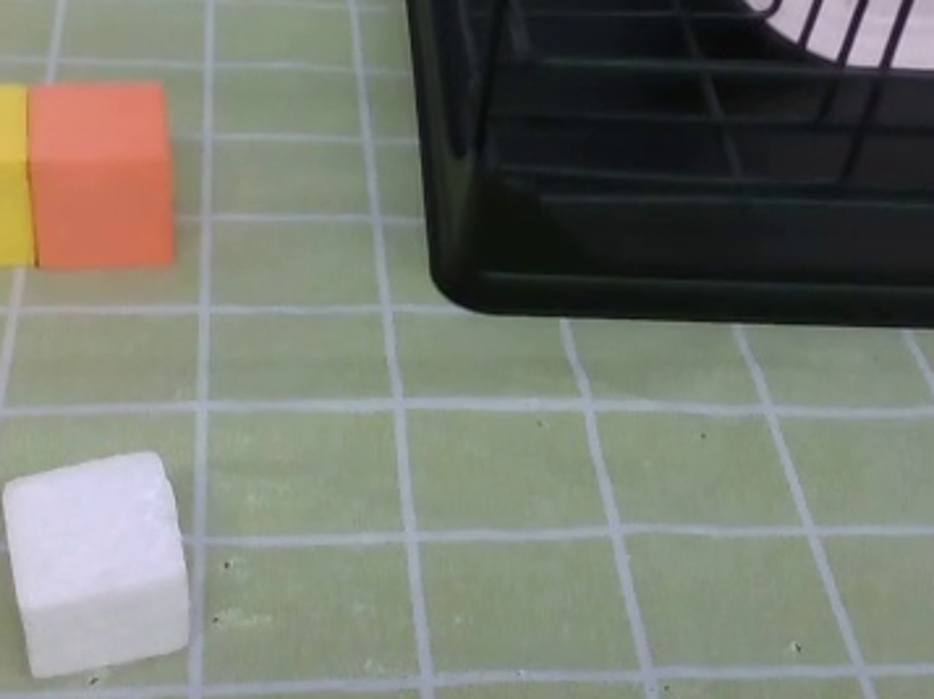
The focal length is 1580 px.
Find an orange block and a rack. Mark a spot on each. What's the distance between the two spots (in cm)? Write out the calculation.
Orange block: pixel (100, 158), depth ~ 41.1 cm
Rack: pixel (613, 205), depth ~ 41.5 cm
Offset across the image ~ 13.4 cm
Depth offset = 41.5 - 41.1 = 0.4 cm
Straight-line distance = sqrt(offset across the image**2 + depth offset**2) = sqrt(13.4**2 + 0.4**2) = 13.4 cm
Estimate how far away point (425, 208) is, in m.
0.464
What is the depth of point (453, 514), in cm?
37.2
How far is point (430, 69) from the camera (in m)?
0.492
